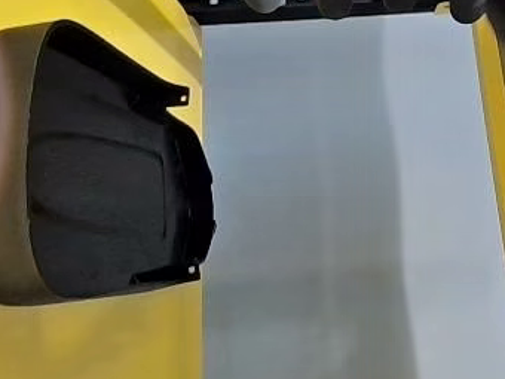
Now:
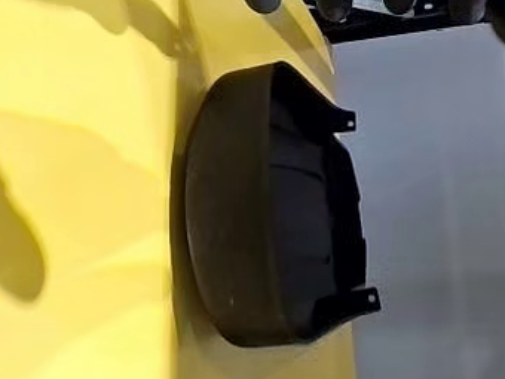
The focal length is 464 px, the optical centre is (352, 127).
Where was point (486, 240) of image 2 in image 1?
[356, 234]
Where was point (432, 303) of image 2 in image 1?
[301, 298]
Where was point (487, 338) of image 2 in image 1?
[352, 328]
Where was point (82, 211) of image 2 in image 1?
out of view
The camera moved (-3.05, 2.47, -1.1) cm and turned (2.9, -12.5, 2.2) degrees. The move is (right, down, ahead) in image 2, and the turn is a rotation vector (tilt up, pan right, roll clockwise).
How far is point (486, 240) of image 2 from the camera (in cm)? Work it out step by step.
In image 1: (356, 234)
Lens distortion: small
With the camera's turn undone = (356, 234) rotated by (-2.9, 12.5, -2.2) degrees = (465, 260)
Shift in x = 465 - 486 = -21 px
Pixels from centre = 465 - 352 = 113 px
Depth = (focal length * move right - pixels from centre * move ahead) / shift = (464 * (-3.05) - 113 * (-1.1)) / (-21) = (-1415.2 - (-124.3)) / (-21) = -1290.9 / (-21) = 61.5 cm
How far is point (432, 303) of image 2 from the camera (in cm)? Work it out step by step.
In image 1: (301, 298)
Lens distortion: small
With the camera's turn undone = (301, 298) rotated by (-2.9, 12.5, -2.2) degrees = (410, 325)
Shift in x = 410 - 432 = -22 px
Pixels from centre = 410 - 352 = 58 px
Depth = (focal length * move right - pixels from centre * move ahead) / shift = (464 * (-3.05) - 58 * (-1.1)) / (-22) = (-1415.2 - (-63.8)) / (-22) = -1351.4 / (-22) = 61.4 cm
